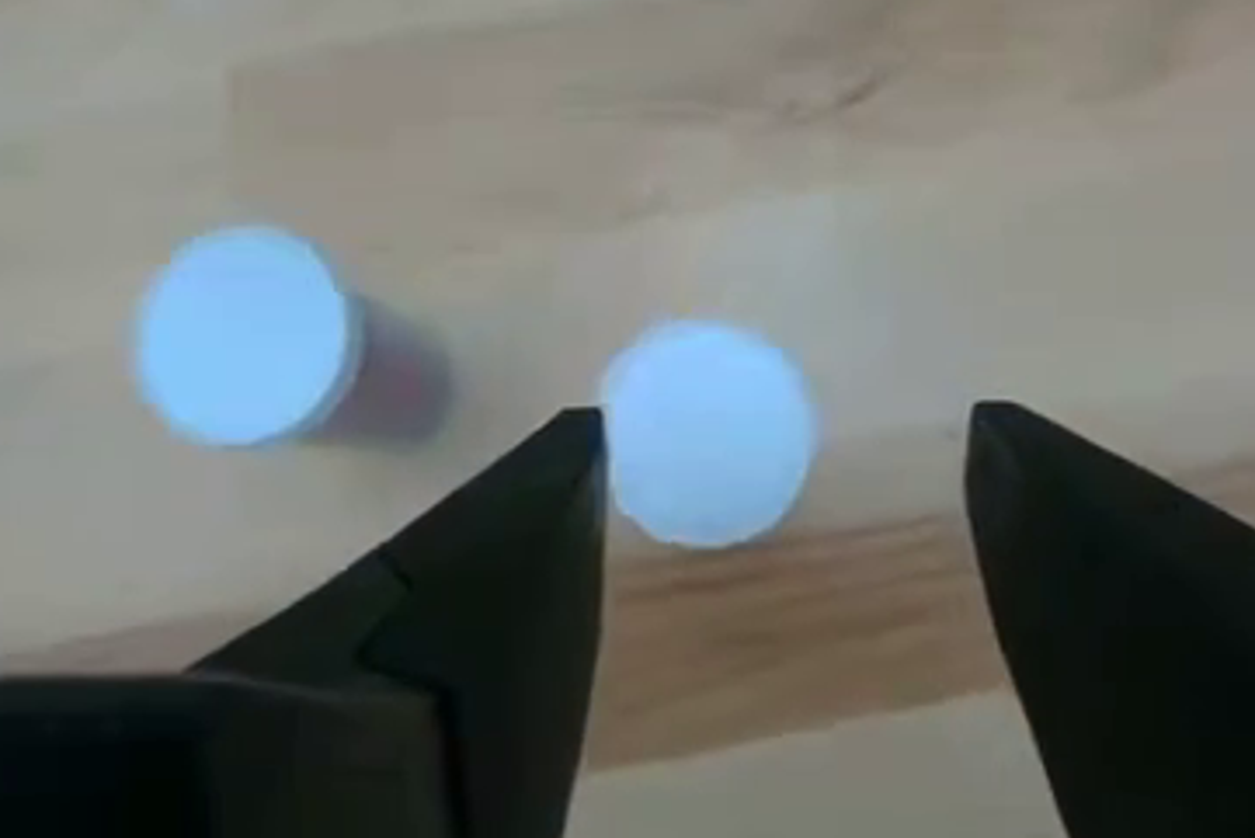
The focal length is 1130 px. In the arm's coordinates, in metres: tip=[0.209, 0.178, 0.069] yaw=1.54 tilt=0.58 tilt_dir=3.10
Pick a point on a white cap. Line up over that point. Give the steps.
White cap: at (248, 318)
Spot straight below the gripper: (770, 467)
Gap right in the picture ≈ -0.062 m
Gap up in the picture ≈ 0.017 m
Picture right, in the arm's axes = (cos(yaw), sin(yaw)) = (cos(1.54), sin(1.54)) = (0.031, 1.000)
Picture up, in the arm's axes = (-sin(yaw), cos(yaw)) = (-1.000, 0.031)
Move = gap right × picture right + gap up × picture up = -0.062 × (0.031, 1.000) + 0.017 × (-1.000, 0.031) = (-0.019, -0.061) m
New position = tip + move = (0.209, 0.178) + (-0.019, -0.061) = (0.190, 0.117) m
Length of the move = √((-0.019)² + (-0.061)²) = 0.064 m
Lined up already (within 0.02 m)? 0.064 ≥ 0.02, so no
